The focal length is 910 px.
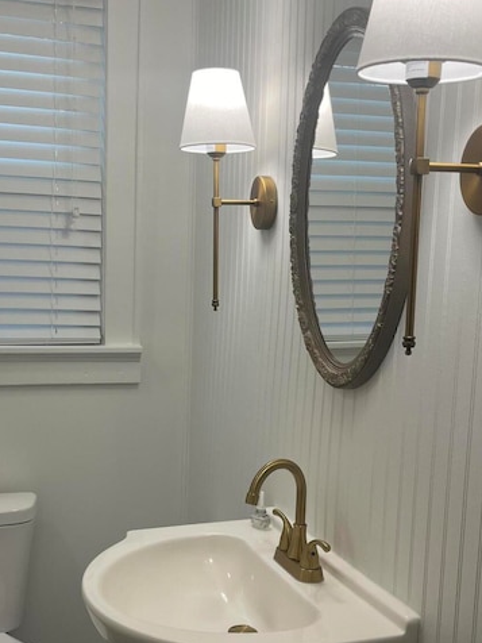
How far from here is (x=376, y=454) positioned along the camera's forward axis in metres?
1.64

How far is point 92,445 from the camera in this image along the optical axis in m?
2.80

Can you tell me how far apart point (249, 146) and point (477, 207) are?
858 millimetres

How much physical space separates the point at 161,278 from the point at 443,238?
4.99ft

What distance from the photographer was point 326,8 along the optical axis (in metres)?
1.85

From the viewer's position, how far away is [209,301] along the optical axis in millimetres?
2699

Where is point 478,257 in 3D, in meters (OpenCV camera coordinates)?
(0.35, -0.09, 1.33)

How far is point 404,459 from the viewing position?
154 cm

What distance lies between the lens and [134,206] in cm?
279

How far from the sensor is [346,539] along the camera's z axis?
1763 mm

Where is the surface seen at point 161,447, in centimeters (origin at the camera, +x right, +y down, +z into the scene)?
(-26, 41, 288)

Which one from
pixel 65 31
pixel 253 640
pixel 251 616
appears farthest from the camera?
pixel 65 31

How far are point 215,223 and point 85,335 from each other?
77cm

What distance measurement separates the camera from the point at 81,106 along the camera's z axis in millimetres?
2723

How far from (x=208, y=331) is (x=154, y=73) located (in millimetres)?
798

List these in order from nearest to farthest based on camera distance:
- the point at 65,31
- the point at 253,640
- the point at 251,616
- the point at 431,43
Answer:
the point at 431,43 → the point at 253,640 → the point at 251,616 → the point at 65,31

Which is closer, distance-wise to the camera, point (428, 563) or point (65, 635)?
point (428, 563)

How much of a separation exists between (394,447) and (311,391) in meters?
0.38

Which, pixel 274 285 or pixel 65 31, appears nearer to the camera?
pixel 274 285

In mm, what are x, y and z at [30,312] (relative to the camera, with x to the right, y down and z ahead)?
(-629, -25, 2709)

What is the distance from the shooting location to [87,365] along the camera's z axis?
2.77m

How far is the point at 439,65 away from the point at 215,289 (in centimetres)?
118

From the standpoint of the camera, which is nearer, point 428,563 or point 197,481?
point 428,563
